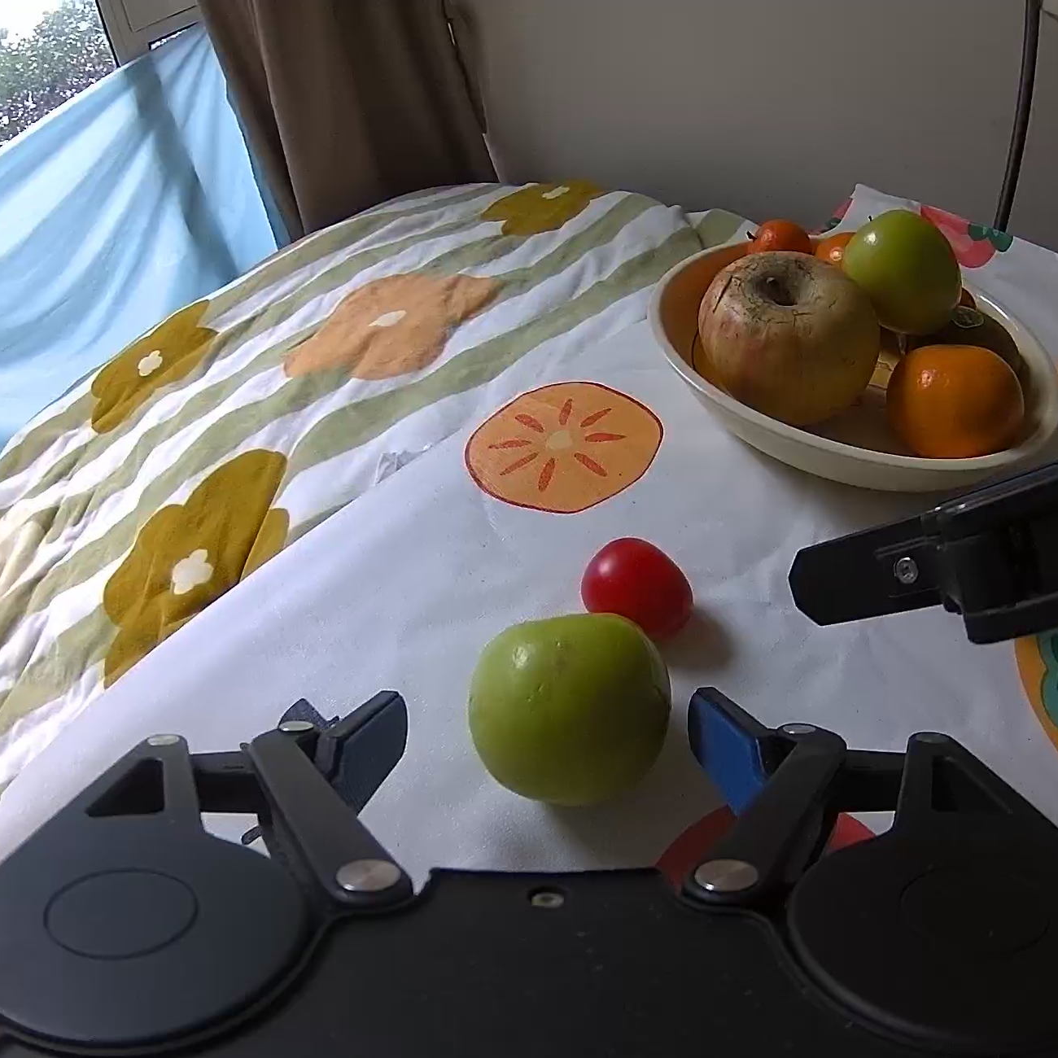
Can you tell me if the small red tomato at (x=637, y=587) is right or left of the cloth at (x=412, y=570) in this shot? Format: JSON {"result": "right"}
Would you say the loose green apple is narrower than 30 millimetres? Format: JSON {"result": false}
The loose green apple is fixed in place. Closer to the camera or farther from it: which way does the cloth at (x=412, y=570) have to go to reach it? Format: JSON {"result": "closer"}
